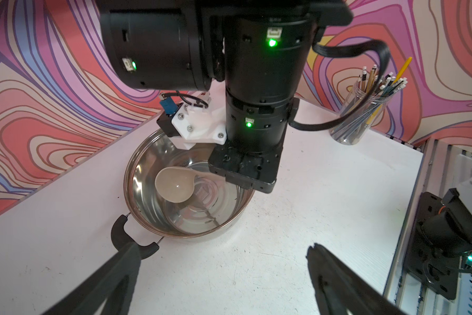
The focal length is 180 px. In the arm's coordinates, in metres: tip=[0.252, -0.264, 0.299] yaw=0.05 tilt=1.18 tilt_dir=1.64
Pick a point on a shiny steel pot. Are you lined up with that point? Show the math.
Shiny steel pot: at (157, 154)
Spot straight below the gripper: (230, 298)
Offset right in the picture ≈ -0.159 m
Offset up in the picture ≈ 0.239 m
Picture right, in the arm's axes = (cos(yaw), sin(yaw)) = (cos(0.05), sin(0.05)) = (0.999, 0.050)
Picture up, in the arm's axes = (-sin(yaw), cos(yaw)) = (-0.050, 0.999)
Move = offset right × picture right + offset up × picture up = -0.159 × (0.999, 0.050) + 0.239 × (-0.050, 0.999) = (-0.171, 0.231) m
Target = tip + move = (0.252, -0.264) + (-0.171, 0.231) = (0.081, -0.033) m
Distance to move = √((-0.171)² + 0.231²) = 0.287 m
Lined up (within 0.02 m)? 0.287 ≥ 0.02, so no
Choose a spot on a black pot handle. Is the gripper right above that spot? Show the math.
Black pot handle: at (121, 239)
Spot straight below the gripper: (230, 298)
Offset right in the picture ≈ -0.161 m
Offset up in the picture ≈ 0.059 m
Picture right, in the arm's axes = (cos(yaw), sin(yaw)) = (cos(0.05), sin(0.05)) = (0.999, 0.050)
Picture up, in the arm's axes = (-sin(yaw), cos(yaw)) = (-0.050, 0.999)
Move = offset right × picture right + offset up × picture up = -0.161 × (0.999, 0.050) + 0.059 × (-0.050, 0.999) = (-0.164, 0.051) m
Target = tip + move = (0.252, -0.264) + (-0.164, 0.051) = (0.088, -0.213) m
Distance to move = √((-0.164)² + 0.051²) = 0.172 m
Lined up (within 0.02 m)? 0.172 ≥ 0.02, so no
